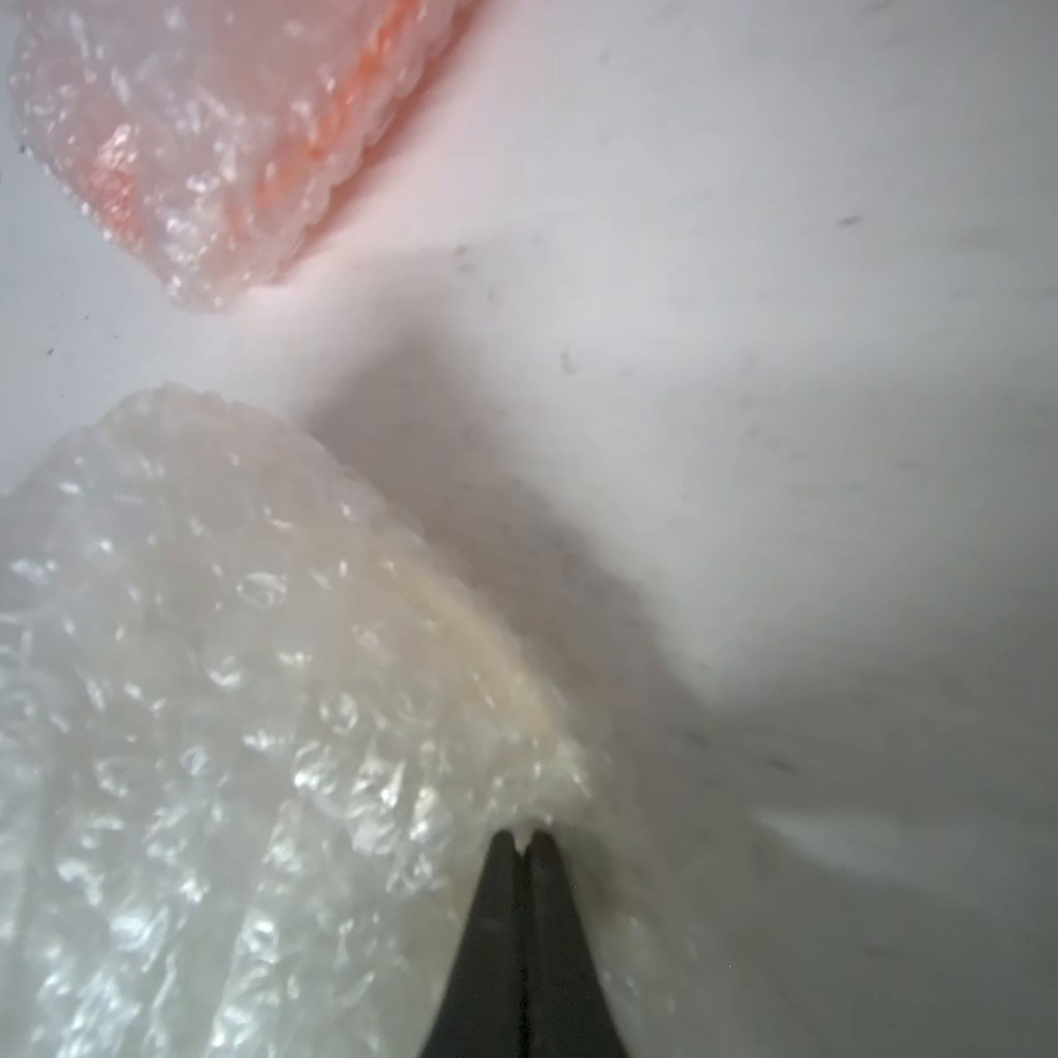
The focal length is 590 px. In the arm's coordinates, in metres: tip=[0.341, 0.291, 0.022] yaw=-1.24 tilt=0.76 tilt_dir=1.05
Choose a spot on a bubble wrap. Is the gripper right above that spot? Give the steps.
Bubble wrap: at (200, 115)
Where the gripper would land: (553, 840)
Offset right in the image ≈ -0.050 m
Offset up in the image ≈ 0.119 m
Image right, in the arm's axes = (cos(yaw), sin(yaw)) = (cos(-1.24), sin(-1.24)) = (0.325, -0.946)
Image up, in the arm's axes = (-sin(yaw), cos(yaw)) = (0.946, 0.325)
Move = offset right × image right + offset up × image up = -0.050 × (0.325, -0.946) + 0.119 × (0.946, 0.325) = (0.096, 0.086) m
New position = tip + move = (0.341, 0.291) + (0.096, 0.086) = (0.437, 0.377) m
Length of the move = √(0.096² + 0.086²) = 0.129 m
Lined up (within 0.02 m)? 0.129 ≥ 0.02, so no
